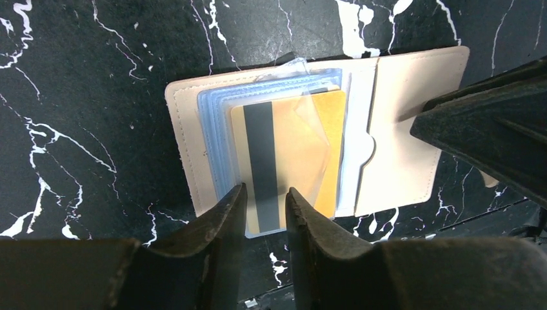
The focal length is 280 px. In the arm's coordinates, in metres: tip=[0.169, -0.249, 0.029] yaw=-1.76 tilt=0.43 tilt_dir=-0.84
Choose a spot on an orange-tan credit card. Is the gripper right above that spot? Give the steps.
Orange-tan credit card: at (302, 155)
Spot straight below the gripper: (260, 182)
Offset right in the picture ≈ 0.024 m
Offset up in the picture ≈ 0.015 m
Picture right, in the arm's axes = (cos(yaw), sin(yaw)) = (cos(-1.76), sin(-1.76)) = (-0.188, -0.982)
Picture up, in the arm's axes = (-sin(yaw), cos(yaw)) = (0.982, -0.188)
Move = offset right × picture right + offset up × picture up = 0.024 × (-0.188, -0.982) + 0.015 × (0.982, -0.188) = (0.010, -0.026) m
New position = tip + move = (0.169, -0.249) + (0.010, -0.026) = (0.179, -0.275) m
Length of the move = √(0.010² + (-0.026)²) = 0.028 m
Lined up (within 0.02 m)? 0.028 ≥ 0.02, so no
